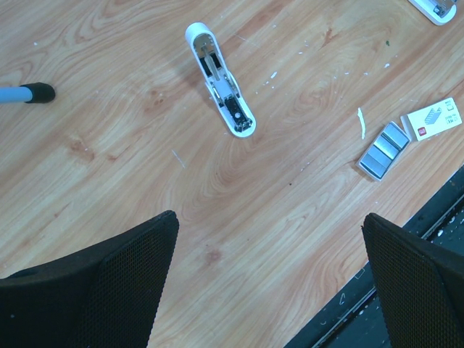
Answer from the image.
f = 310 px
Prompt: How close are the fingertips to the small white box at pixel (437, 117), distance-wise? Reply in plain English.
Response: The small white box at pixel (437, 117) sits 26.1 centimeters from the gripper's fingertips.

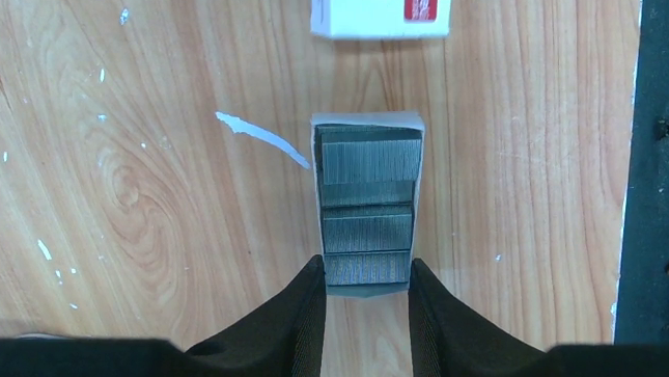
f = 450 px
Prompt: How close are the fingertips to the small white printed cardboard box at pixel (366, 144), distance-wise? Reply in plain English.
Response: The small white printed cardboard box at pixel (366, 144) sits 4.9 centimeters from the gripper's fingertips.

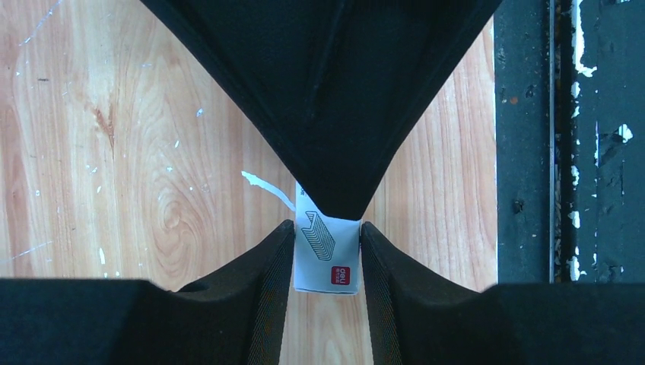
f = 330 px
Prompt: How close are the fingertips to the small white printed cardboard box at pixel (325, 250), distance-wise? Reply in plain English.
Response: The small white printed cardboard box at pixel (325, 250) sits 1.1 centimeters from the gripper's fingertips.

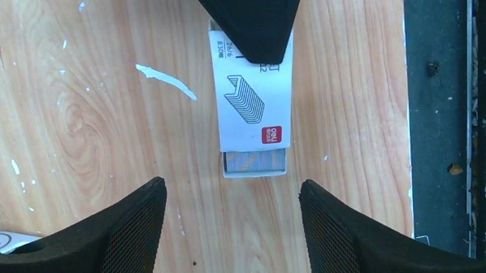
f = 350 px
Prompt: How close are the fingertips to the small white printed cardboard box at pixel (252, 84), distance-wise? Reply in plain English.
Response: The small white printed cardboard box at pixel (252, 84) sits 4.4 centimeters from the gripper's fingertips.

